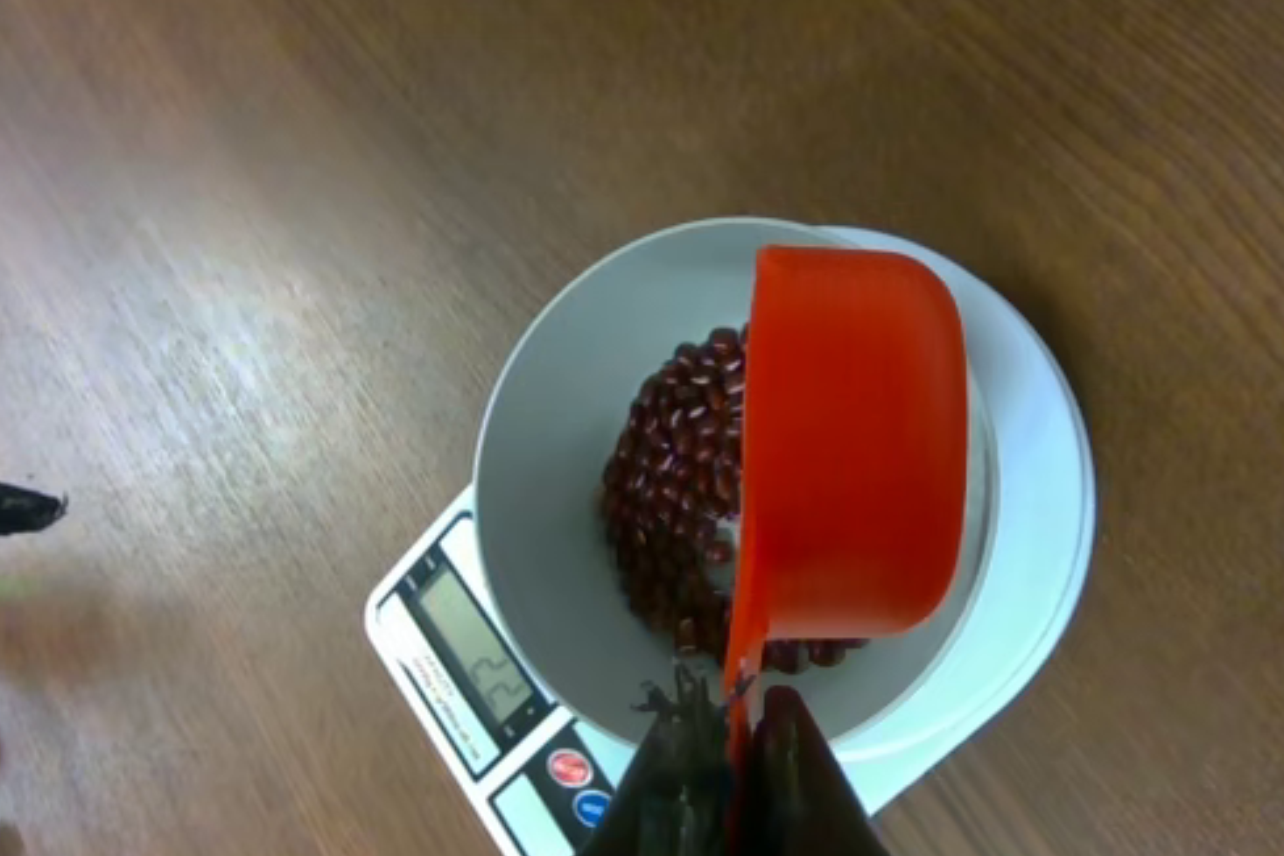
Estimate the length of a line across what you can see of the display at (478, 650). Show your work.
True size ≈ 5.2 cm
Edges: (430, 575), (515, 708)
Apparent size = √((515 − 430)² + (708 − 575)²) = 158 px
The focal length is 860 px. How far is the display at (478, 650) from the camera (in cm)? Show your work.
Distance = focal length × true size ÷ apparent size = 860 × 5.2 ÷ 158 = 28.3 cm
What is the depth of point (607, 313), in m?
0.21
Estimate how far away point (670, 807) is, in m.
0.07
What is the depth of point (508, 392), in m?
0.21
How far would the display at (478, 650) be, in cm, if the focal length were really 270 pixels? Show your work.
Distance = focal length × true size ÷ apparent size = 270 × 5.2 ÷ 158 = 8.9 cm
